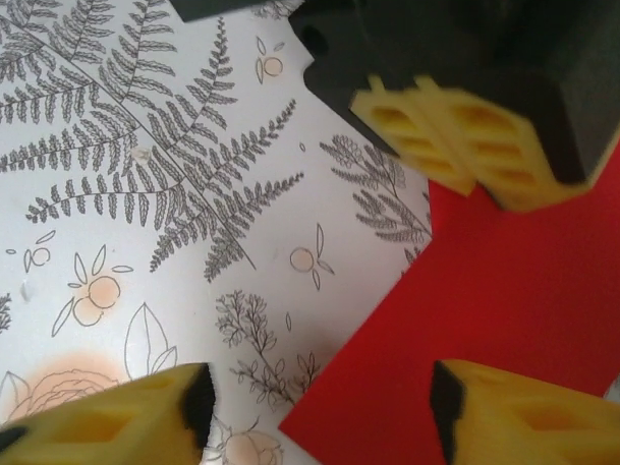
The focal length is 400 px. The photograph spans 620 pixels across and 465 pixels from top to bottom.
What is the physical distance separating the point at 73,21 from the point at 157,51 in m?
0.033

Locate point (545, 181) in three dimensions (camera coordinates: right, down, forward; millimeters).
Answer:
(48, -10, 79)

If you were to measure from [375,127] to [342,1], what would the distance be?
0.112 feet

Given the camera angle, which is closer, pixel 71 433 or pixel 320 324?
pixel 71 433

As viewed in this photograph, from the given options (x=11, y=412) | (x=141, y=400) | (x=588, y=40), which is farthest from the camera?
(x=11, y=412)

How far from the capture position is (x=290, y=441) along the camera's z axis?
12.9 centimetres

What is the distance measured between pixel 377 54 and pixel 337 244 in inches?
3.39

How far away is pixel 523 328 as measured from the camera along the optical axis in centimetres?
12.8

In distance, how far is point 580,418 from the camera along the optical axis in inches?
2.59

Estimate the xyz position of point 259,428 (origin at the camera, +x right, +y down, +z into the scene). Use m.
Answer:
(-0.017, 0.064, 0.129)

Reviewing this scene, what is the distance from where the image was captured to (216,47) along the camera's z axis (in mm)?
149

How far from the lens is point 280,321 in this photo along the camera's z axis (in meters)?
0.135

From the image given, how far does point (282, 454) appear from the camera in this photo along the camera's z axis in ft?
0.422

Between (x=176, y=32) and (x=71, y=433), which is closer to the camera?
(x=71, y=433)

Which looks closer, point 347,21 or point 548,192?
point 347,21

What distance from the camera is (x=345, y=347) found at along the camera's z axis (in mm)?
130

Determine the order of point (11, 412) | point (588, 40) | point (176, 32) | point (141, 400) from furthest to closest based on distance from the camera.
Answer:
point (176, 32) > point (11, 412) > point (141, 400) > point (588, 40)

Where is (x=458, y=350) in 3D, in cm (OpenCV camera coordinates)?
(4.8, 3.8, 12.8)

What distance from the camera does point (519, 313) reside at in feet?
0.422

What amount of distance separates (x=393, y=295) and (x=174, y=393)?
77 millimetres

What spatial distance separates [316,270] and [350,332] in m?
0.024

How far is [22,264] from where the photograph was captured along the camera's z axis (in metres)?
0.133
